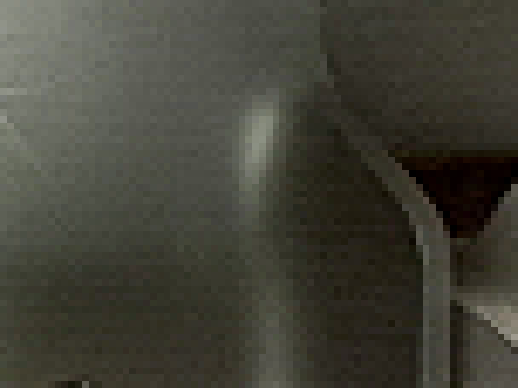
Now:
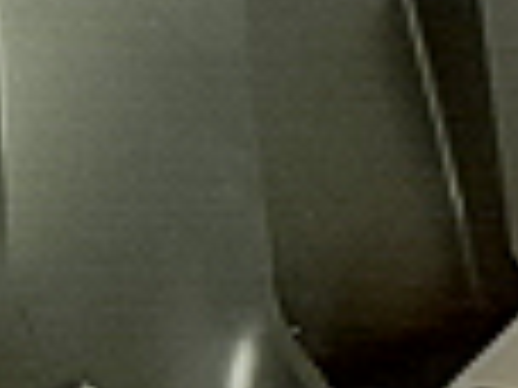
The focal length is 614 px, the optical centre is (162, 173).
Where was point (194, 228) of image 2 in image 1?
out of view
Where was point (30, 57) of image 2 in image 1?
out of view
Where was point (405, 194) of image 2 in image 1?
out of view
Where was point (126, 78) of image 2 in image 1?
out of view
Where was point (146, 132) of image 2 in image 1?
out of view
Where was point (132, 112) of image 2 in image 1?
out of view
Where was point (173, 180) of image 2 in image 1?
out of view
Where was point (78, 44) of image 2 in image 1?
out of view
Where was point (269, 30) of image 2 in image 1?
out of view
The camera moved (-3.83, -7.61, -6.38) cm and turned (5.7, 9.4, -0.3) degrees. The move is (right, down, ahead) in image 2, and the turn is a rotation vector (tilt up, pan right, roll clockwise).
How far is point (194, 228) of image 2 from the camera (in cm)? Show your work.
In image 1: out of view, so can't triangulate
Depth ~ 26.1 cm
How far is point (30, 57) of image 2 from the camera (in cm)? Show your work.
In image 1: out of view, so can't triangulate
Depth ~ 22.9 cm
